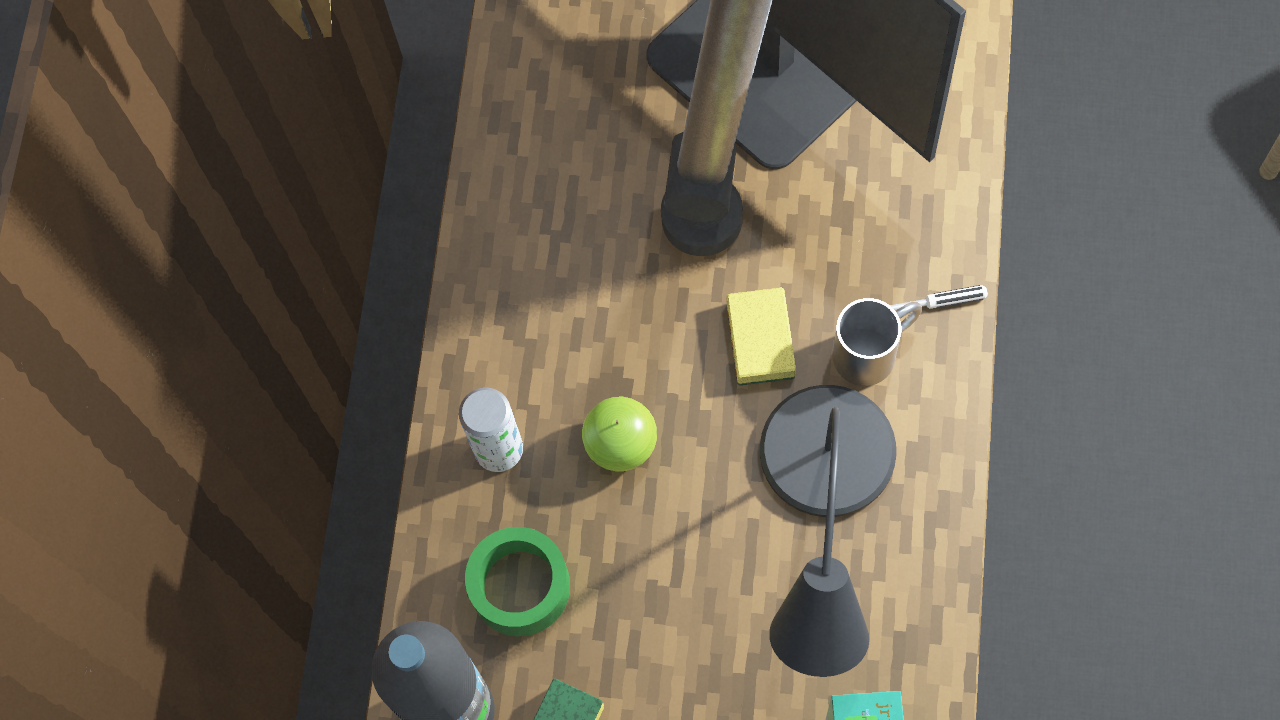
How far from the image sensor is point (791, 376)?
7.138 feet

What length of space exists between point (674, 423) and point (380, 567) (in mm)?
980

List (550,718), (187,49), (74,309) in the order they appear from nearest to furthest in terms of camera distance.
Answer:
(74,309) < (550,718) < (187,49)

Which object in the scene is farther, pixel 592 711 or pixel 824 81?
pixel 824 81

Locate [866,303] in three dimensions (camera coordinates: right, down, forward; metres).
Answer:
(0.238, -0.059, 2.124)

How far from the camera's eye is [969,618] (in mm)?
2090

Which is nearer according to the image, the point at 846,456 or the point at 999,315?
the point at 846,456

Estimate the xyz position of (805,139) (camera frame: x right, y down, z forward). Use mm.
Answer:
(186, -248, 2269)

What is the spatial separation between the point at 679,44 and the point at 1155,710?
1254 millimetres

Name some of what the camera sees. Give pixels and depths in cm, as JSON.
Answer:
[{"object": "sponge", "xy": [761, 336], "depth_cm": 217.2}]

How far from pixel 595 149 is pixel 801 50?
272 millimetres

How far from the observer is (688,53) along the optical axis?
231.2 centimetres

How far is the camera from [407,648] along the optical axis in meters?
1.790

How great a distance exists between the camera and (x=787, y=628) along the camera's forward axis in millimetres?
1822

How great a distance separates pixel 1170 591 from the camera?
295.7 cm

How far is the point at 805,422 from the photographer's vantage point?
7.053 feet

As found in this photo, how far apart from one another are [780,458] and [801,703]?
258mm

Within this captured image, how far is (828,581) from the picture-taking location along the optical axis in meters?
1.788
